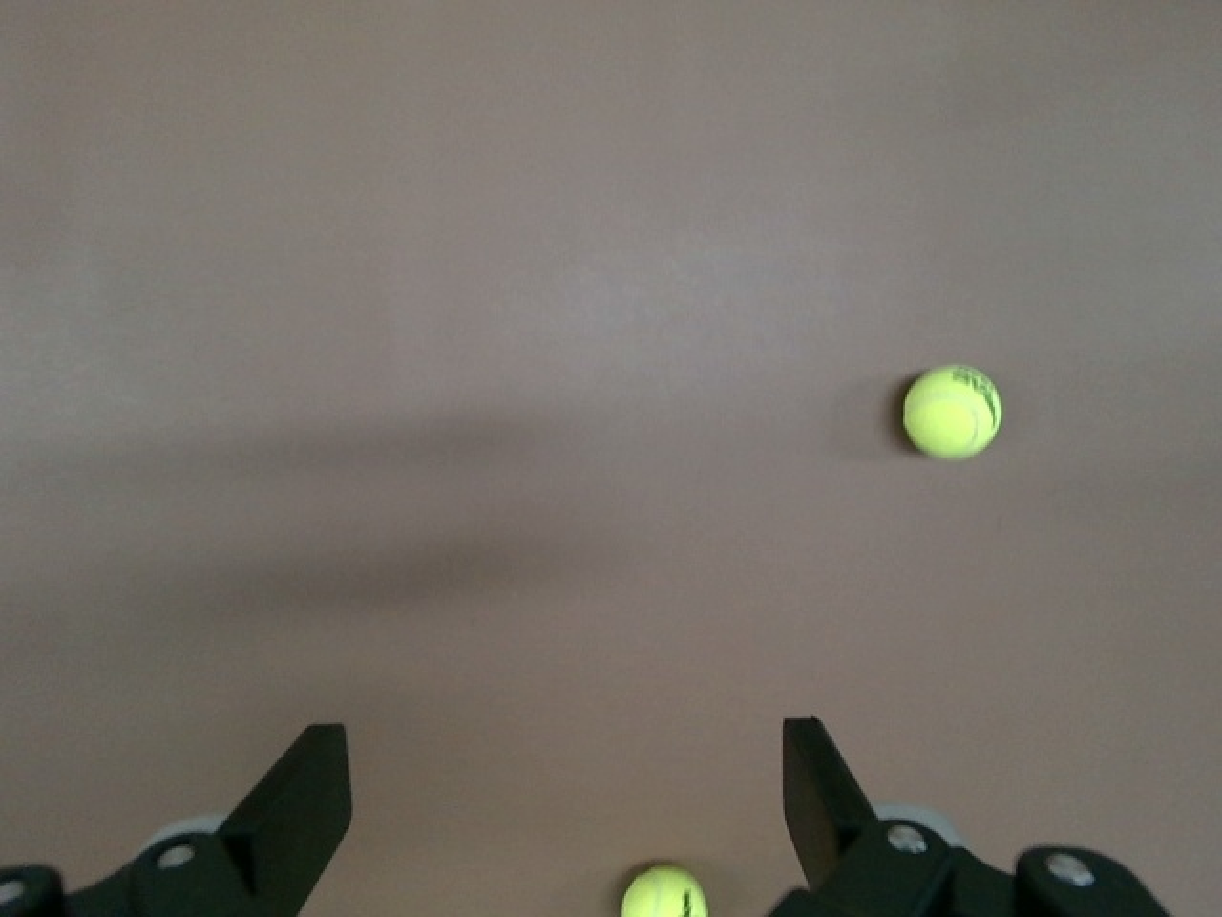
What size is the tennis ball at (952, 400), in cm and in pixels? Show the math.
True size ≈ 6.9 cm
Opposite edges: (952, 365), (952, 459)
Apparent size = 459 - 365 = 94 px
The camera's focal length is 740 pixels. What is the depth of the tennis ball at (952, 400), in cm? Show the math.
Depth = focal length × true size / apparent size = 740 × 6.9 / 94 = 54.3 cm
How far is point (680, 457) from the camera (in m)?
0.57
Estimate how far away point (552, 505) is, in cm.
57.0
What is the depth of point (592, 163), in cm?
53.9
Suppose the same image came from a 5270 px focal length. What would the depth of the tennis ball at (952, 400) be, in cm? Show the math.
Depth = focal length × true size / apparent size = 5270 × 6.9 / 94 = 386.8 cm
